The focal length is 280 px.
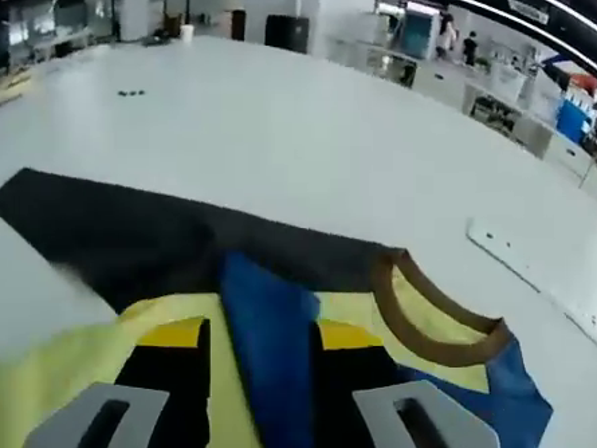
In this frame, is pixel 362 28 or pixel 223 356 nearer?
pixel 223 356

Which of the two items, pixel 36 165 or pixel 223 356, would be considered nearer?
pixel 223 356

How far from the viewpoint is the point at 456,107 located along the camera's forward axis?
1.797 metres

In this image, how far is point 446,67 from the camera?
1773mm

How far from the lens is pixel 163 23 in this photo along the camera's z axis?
15.525ft

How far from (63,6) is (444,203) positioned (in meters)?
7.183

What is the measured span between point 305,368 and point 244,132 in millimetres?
330

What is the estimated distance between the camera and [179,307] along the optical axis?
0.171 meters

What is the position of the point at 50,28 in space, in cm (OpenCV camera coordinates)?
(-504.6, -401.2, 308.2)

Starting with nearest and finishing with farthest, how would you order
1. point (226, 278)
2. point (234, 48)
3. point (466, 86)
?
point (226, 278) < point (234, 48) < point (466, 86)

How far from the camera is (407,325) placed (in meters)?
0.195

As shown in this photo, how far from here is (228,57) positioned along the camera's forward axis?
0.815 m

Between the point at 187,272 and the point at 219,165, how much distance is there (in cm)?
16.1

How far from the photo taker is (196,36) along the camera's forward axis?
126.6 centimetres

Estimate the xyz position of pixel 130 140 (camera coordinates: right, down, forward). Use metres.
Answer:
(-0.235, -0.116, 0.338)

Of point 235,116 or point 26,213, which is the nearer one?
point 26,213

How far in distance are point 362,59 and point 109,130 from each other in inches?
125.91

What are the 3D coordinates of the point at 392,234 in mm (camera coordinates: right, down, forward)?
(94, 11, 273)

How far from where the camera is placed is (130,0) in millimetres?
3929

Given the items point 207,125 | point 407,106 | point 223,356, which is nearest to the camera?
point 223,356

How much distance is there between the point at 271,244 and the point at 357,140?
0.265m

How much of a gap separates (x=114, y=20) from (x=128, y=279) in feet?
23.083

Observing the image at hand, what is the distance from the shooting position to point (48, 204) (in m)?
0.219
